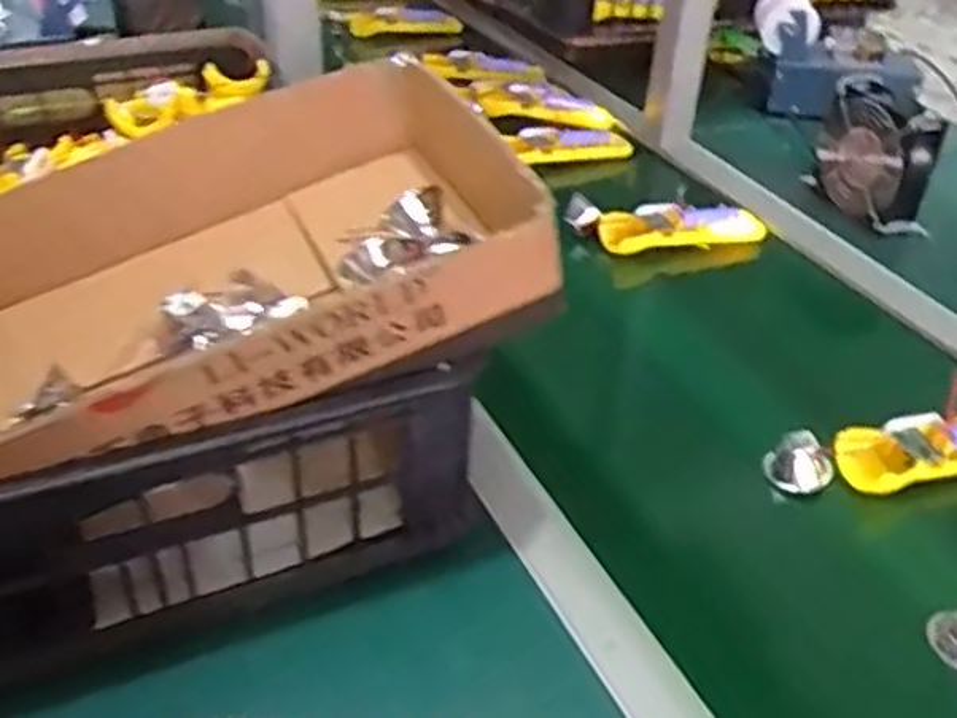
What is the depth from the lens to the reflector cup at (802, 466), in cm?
67.3
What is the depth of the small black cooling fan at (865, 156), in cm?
97.8
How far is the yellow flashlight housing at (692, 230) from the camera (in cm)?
94.1
